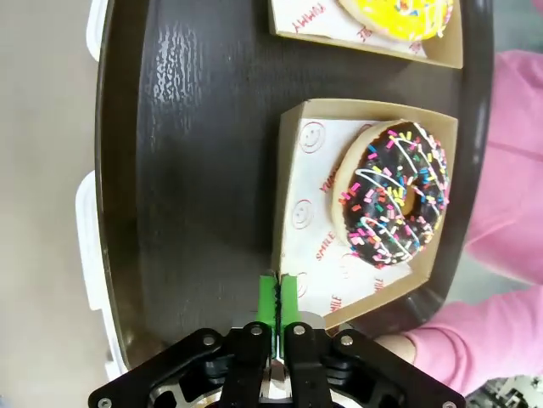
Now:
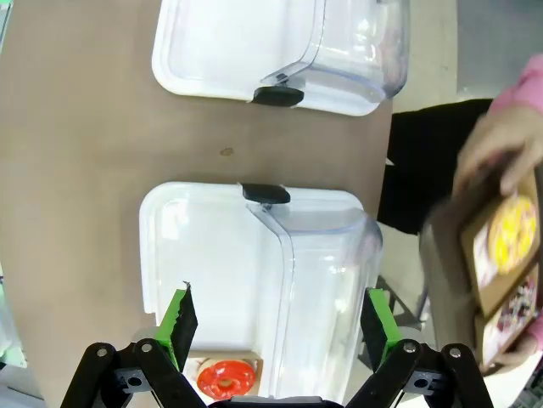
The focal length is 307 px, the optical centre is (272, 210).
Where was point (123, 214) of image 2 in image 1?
[60, 204]
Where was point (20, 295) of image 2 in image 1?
out of view
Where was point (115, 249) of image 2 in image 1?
[55, 242]
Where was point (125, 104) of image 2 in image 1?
[59, 83]
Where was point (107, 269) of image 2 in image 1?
[49, 264]
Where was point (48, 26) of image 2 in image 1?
out of view
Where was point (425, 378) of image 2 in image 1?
on the gripper
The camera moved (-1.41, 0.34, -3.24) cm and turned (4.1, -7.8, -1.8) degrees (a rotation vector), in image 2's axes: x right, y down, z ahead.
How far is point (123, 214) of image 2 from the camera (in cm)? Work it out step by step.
Same point in image 1: (60, 204)
Lens distortion: too large to triangulate
Estimated depth ~ 37.2 cm
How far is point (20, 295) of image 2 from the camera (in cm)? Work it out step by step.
Same point in image 1: out of view, so can't triangulate
Estimated depth ~ 35.3 cm
